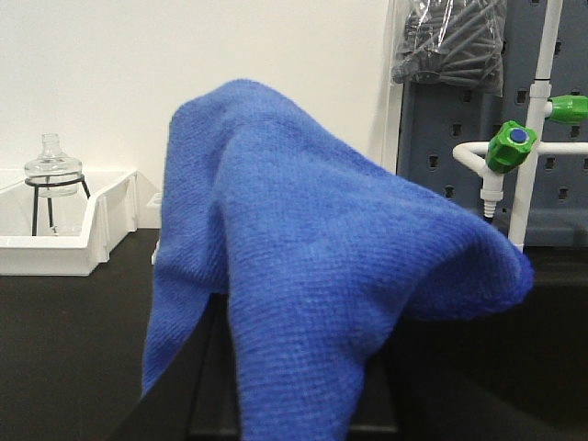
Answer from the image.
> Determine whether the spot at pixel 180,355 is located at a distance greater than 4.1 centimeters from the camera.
Yes.
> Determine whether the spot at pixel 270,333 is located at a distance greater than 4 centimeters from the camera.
Yes.
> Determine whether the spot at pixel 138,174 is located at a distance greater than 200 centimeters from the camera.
No.
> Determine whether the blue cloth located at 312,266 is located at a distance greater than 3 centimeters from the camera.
Yes.
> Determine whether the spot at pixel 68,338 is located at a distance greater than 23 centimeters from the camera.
Yes.
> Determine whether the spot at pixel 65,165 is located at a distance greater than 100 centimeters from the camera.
No.
